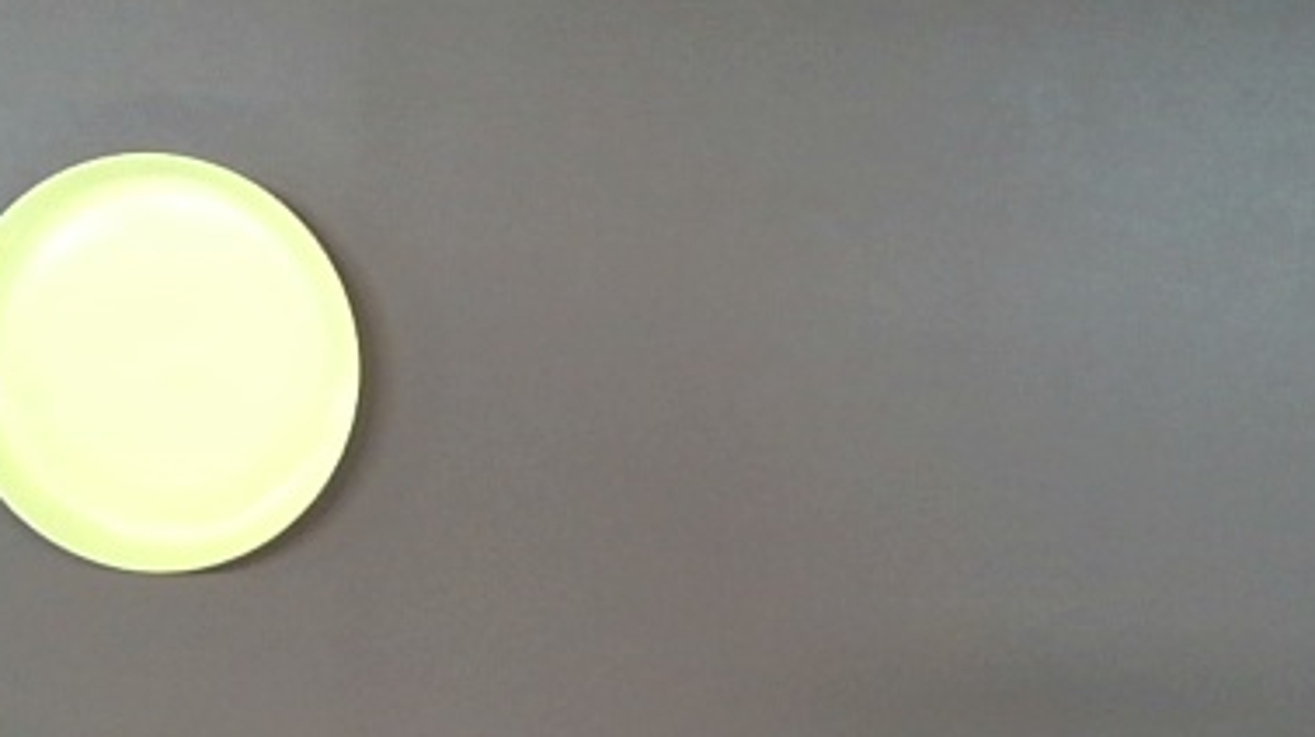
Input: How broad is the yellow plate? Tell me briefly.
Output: About 7.3 inches across.
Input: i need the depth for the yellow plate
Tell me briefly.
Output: Depth: 24.0 inches.
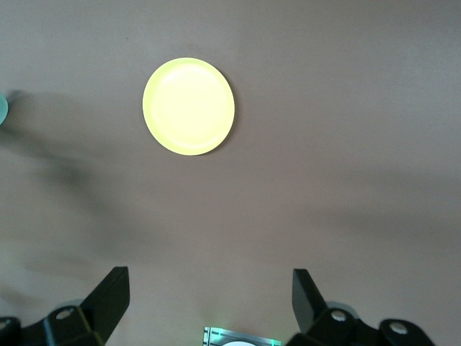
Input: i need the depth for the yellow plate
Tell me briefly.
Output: Depth: 21.6 inches.
